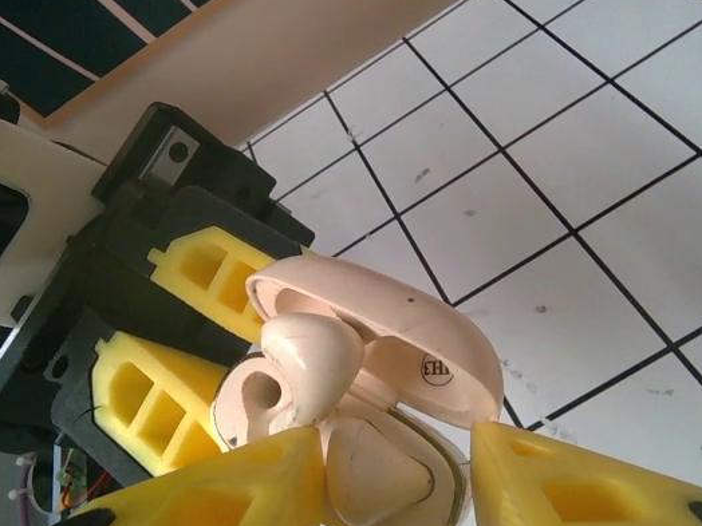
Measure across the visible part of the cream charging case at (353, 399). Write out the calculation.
Actual size ≈ 3.8 cm
Opposite edges: (325, 480), (396, 281)
Size in pixels = √((396 − 325)² + (480 − 281)²) = 211 px
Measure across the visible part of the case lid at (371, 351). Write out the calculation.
Actual size ≈ 2.4 cm
Opposite edges: (354, 391), (401, 283)
Size in pixels = √((401 − 354)² + (391 − 283)²) = 118 px
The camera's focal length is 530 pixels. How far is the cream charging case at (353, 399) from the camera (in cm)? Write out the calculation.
Distance = focal length × actual size ÷ size in pixels = 530 × 3.8 ÷ 211 = 9.5 cm
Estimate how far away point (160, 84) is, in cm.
57.4
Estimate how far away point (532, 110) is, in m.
0.436
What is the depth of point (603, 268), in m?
0.345
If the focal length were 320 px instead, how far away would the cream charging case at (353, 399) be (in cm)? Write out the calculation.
Distance = focal length × actual size ÷ size in pixels = 320 × 3.8 ÷ 211 = 5.8 cm
